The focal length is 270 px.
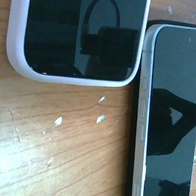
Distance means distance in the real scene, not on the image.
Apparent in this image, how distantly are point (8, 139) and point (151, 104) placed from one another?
0.083 m

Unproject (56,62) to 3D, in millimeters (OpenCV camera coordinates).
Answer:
(-18, -15, 114)

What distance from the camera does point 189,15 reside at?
20.5 centimetres

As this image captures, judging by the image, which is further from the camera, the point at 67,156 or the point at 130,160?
the point at 130,160

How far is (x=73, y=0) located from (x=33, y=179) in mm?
86

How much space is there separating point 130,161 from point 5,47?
11.1cm

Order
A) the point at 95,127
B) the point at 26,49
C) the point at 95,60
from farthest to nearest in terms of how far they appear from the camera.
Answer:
the point at 95,127, the point at 95,60, the point at 26,49

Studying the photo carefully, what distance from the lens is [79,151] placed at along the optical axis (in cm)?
15.1

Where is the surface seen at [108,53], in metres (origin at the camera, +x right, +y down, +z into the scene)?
(0.005, -0.022, 0.134)

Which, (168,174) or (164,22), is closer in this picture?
(164,22)

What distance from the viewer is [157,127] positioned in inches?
6.63

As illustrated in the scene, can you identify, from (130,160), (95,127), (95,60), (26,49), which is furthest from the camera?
(130,160)

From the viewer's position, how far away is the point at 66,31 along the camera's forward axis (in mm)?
114

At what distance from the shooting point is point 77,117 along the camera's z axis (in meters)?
0.145

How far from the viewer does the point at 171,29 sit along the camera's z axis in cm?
15.8

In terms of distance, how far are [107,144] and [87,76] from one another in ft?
0.182

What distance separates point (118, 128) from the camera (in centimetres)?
17.1

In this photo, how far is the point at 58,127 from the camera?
13.7 centimetres

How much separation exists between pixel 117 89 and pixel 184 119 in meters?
0.060

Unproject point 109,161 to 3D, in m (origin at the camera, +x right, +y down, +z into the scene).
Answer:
(0.007, 0.040, 0.172)

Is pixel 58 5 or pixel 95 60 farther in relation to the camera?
pixel 95 60

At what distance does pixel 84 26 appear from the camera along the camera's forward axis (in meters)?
0.120
